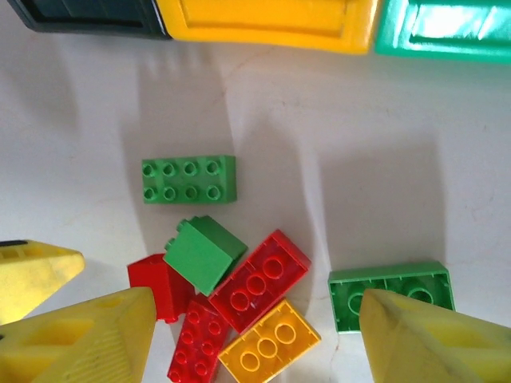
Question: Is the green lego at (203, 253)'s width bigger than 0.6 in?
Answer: yes

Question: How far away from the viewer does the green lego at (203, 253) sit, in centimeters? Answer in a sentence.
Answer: The green lego at (203, 253) lies at roughly 20 cm from the camera.

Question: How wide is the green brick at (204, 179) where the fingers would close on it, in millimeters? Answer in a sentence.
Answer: The true width of the green brick at (204, 179) is 30 mm.

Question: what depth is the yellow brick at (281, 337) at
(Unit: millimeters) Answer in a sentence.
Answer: From the viewpoint of this photo, the yellow brick at (281, 337) is 196 mm away.

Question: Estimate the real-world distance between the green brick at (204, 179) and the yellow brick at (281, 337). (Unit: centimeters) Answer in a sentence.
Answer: The straight-line distance between the green brick at (204, 179) and the yellow brick at (281, 337) is 11 cm.

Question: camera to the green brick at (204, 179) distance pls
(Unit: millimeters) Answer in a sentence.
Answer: The depth of the green brick at (204, 179) is 205 mm.

